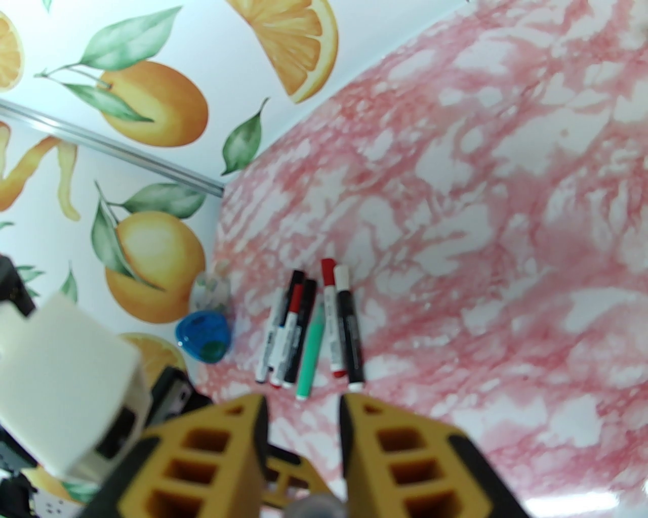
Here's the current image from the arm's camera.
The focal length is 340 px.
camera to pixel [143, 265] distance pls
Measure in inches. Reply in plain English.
It's 29 inches away.

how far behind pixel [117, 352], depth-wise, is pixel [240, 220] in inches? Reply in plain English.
Pixel [240, 220] is farther by 25 inches.

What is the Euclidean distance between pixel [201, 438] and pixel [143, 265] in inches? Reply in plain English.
Just about 30 inches.

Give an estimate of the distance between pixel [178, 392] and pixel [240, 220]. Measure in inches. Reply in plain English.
That's roughly 22 inches.

